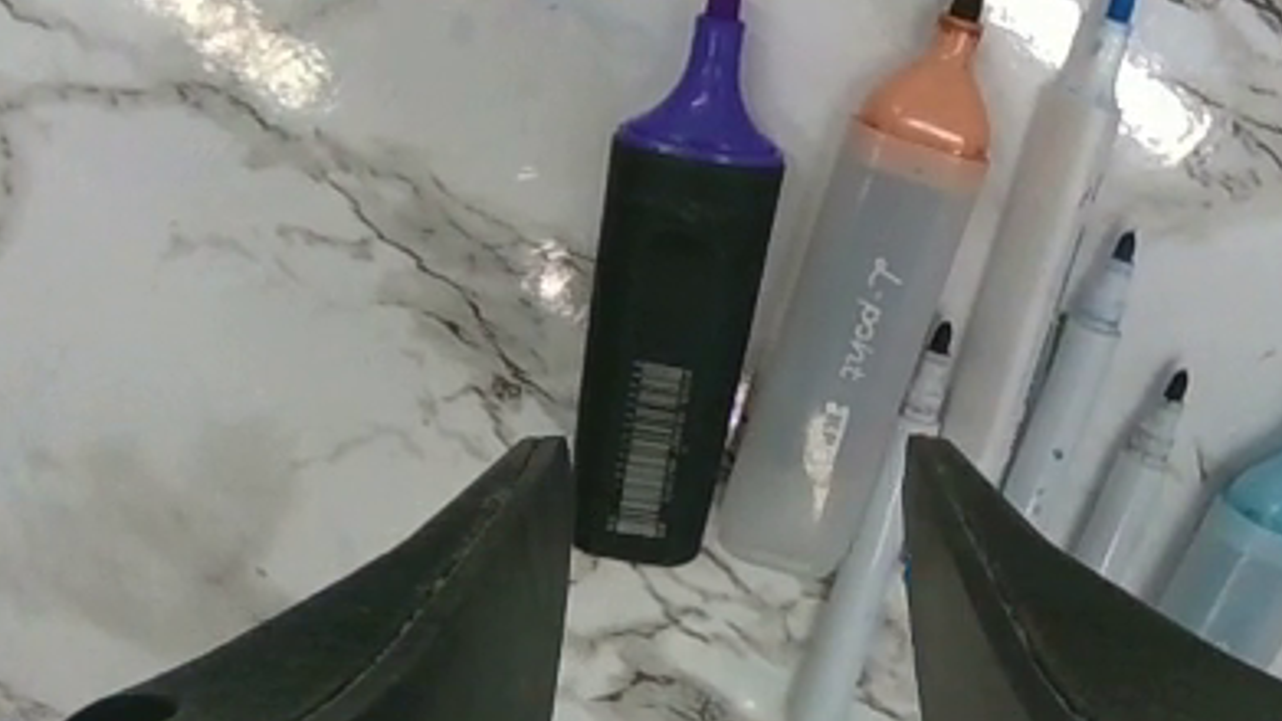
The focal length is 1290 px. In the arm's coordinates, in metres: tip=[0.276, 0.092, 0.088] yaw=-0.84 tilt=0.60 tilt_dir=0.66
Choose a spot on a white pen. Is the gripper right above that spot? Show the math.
White pen: pixel (827, 683)
Where the gripper would land: (733, 318)
Error right in the picture: about 0.015 m
Error up in the picture: about -0.073 m
Picture right, in the arm's axes = (cos(yaw), sin(yaw)) = (cos(-0.84), sin(-0.84)) = (0.667, -0.745)
Picture up, in the arm's axes = (-sin(yaw), cos(yaw)) = (0.745, 0.667)
Move = error right * picture right + error up * picture up = 0.015 * (0.667, -0.745) + (-0.073) * (0.745, 0.667) = (-0.044, -0.060) m
Target = tip + move = (0.276, 0.092) + (-0.044, -0.060) = (0.232, 0.032) m
Length of the move = sqrt((-0.044)^2 + (-0.060)^2) = 0.074 m
Lined up (within 0.02 m)? 0.074 >= 0.02, so no
